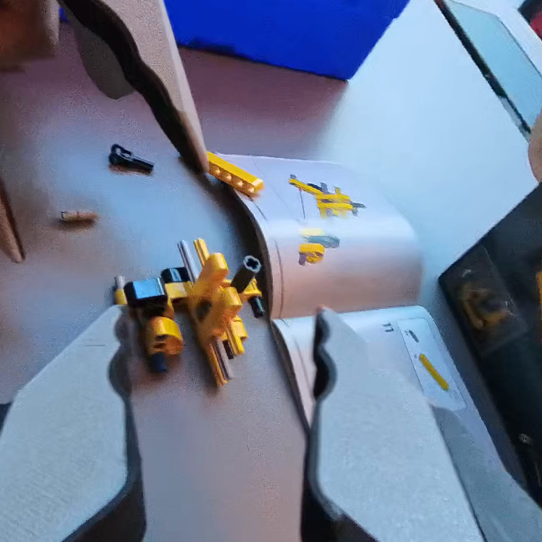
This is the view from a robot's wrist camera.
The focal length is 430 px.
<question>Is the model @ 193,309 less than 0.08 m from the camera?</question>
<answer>No.</answer>
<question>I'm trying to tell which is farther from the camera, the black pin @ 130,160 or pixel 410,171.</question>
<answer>Pixel 410,171.</answer>
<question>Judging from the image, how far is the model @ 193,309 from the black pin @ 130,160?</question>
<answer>0.096 m.</answer>
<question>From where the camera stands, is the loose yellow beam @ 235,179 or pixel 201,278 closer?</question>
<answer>Pixel 201,278.</answer>
